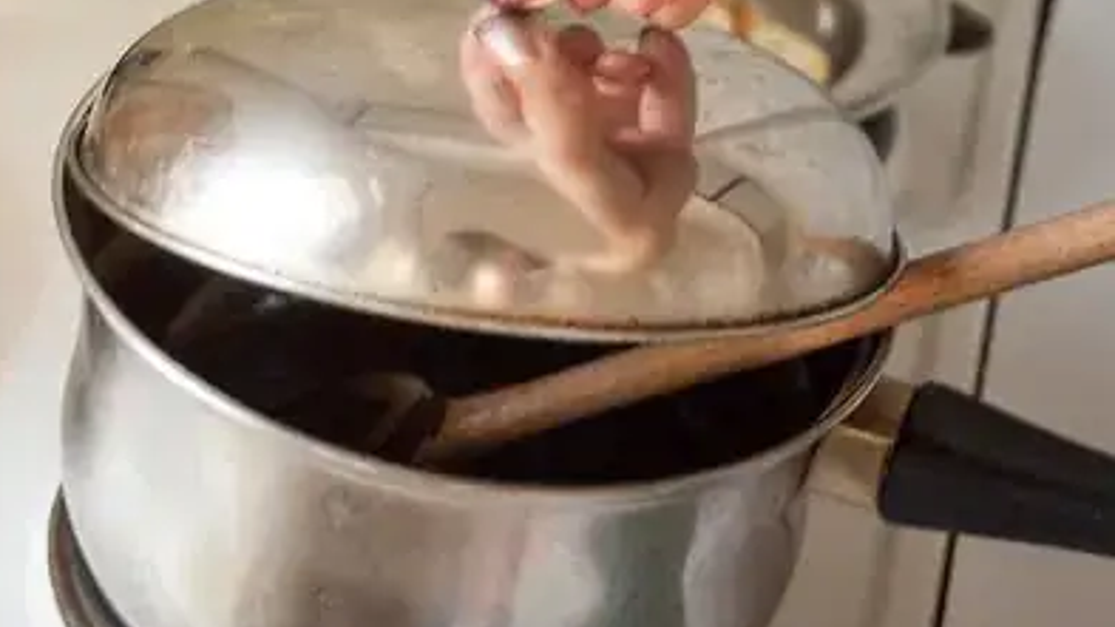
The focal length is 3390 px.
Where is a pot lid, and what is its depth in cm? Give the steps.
Pixel: (463, 202)
Edge pixels: (83, 112), (895, 242)
Span in pixels = √((895 − 83)² + (242 − 112)²) = 822 px
Actual span ≈ 18.5 cm
Depth = focal length × actual span ÷ span in pixels = 3390 × 18.5 ÷ 822 = 76.3 cm
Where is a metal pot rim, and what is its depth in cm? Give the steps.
Pixel: (426, 478)
Edge pixels: (86, 302), (812, 444)
Span in pixels = √((812 − 86)² + (444 − 302)²) = 740 px
Actual span ≈ 17.0 cm
Depth = focal length × actual span ÷ span in pixels = 3390 × 17.0 ÷ 740 = 77.9 cm
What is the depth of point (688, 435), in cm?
87.8
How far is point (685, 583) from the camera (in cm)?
78.2
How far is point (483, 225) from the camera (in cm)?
74.3
